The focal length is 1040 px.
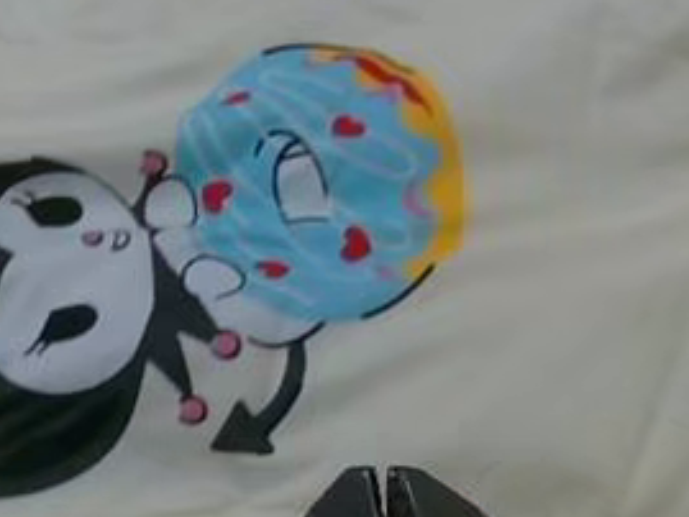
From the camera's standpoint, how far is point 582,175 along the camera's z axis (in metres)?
0.408

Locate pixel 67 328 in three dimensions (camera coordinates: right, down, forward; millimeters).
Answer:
(-100, 26, 374)

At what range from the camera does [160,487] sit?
350mm

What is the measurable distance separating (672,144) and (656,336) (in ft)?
0.284

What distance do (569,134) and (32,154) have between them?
21.0 cm

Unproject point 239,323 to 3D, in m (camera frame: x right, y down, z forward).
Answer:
(-0.038, 0.025, 0.374)

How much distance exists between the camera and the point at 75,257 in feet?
1.276

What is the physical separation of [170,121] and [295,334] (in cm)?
10.8

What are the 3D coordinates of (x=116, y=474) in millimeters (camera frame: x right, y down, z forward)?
(-79, 75, 353)

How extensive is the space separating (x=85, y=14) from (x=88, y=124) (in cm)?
6.3

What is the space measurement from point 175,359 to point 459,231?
11.5cm

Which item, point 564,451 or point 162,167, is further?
point 162,167

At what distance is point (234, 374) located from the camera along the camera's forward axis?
0.366 m

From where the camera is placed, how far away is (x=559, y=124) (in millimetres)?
419

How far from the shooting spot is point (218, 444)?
0.356 m

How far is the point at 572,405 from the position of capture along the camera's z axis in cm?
35.5

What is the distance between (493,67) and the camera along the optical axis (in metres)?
0.433

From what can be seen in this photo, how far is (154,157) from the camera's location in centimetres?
41.3

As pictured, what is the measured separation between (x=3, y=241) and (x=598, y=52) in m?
0.245
